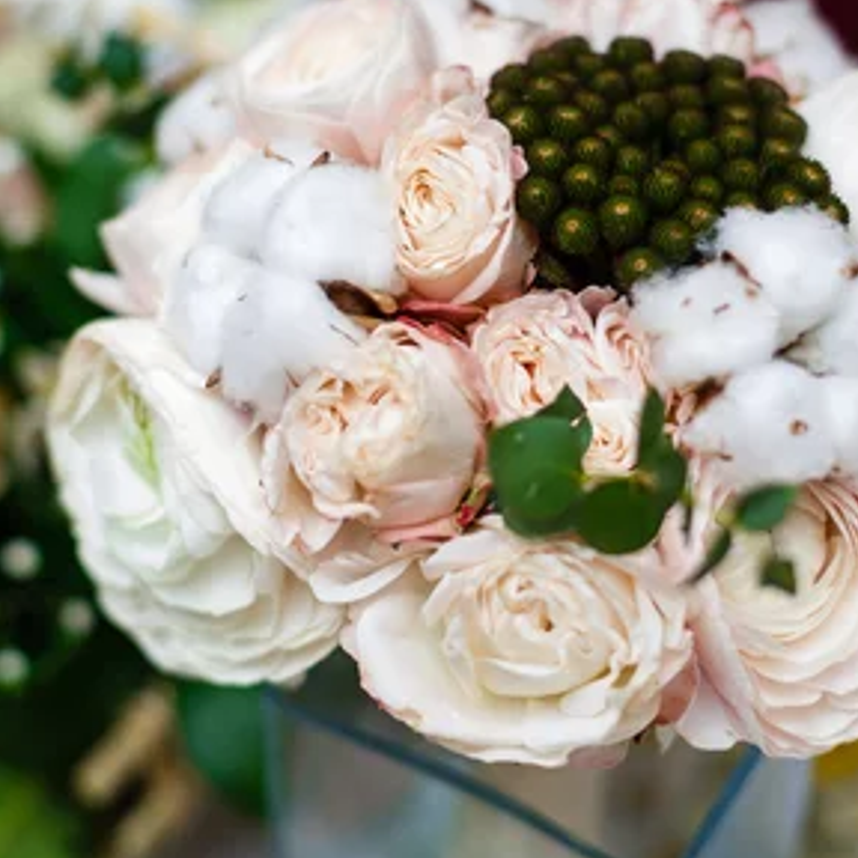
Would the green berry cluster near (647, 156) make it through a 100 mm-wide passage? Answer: yes
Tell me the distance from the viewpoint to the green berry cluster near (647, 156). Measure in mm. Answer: 499
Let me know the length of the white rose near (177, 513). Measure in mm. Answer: 88
